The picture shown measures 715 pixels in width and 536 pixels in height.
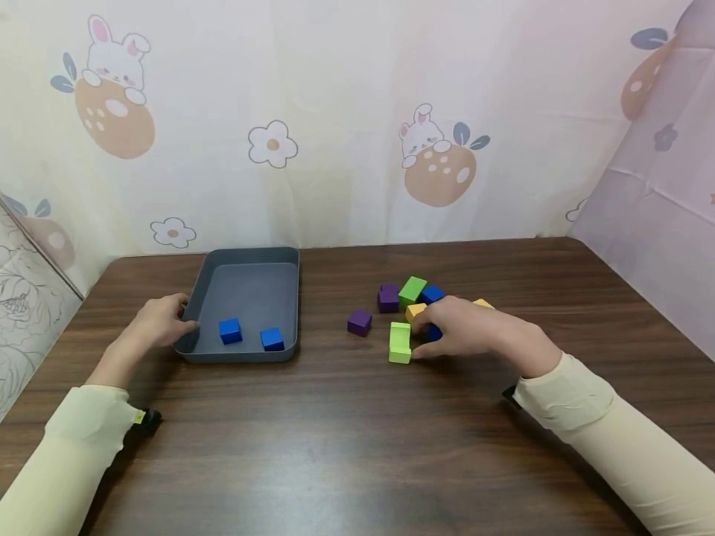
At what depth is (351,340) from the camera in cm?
55.7

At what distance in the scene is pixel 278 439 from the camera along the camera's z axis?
42.5 centimetres

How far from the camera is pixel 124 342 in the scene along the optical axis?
1.321ft

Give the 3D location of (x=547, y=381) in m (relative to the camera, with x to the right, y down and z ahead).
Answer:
(0.193, 0.130, 0.388)

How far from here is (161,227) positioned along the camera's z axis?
0.653 metres

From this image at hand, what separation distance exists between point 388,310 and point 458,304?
0.152 meters

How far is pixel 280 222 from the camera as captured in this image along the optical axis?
2.252ft

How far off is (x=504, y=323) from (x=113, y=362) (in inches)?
18.39

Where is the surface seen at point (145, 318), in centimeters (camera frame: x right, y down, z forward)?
(-28.6, 7.6, 43.5)

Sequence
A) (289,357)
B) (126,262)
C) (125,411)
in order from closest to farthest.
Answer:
1. (125,411)
2. (289,357)
3. (126,262)

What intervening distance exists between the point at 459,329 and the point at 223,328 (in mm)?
339

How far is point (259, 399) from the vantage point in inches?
18.23

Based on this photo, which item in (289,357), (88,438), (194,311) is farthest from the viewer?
(194,311)

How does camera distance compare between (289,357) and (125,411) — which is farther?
(289,357)

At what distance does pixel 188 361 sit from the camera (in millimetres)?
504

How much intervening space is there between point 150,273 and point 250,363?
1.129 ft

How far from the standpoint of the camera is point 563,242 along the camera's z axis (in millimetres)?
793

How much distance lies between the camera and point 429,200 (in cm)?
69.5

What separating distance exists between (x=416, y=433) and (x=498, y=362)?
0.590 feet

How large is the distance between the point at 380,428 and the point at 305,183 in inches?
18.12

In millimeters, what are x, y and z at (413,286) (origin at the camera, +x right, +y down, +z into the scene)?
(94, 36, 617)

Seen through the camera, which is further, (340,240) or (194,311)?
(340,240)
